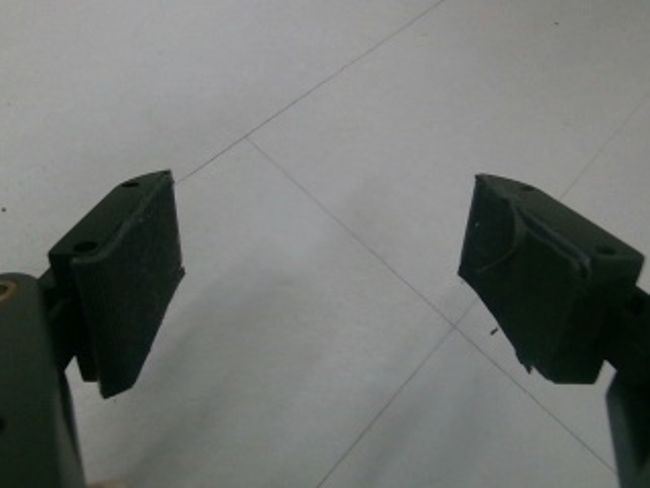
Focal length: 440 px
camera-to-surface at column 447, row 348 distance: 132 mm
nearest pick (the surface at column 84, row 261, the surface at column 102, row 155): the surface at column 84, row 261
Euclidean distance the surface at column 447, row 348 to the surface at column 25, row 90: 166 mm
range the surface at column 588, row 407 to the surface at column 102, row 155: 168 mm
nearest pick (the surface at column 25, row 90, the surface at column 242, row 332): the surface at column 242, row 332
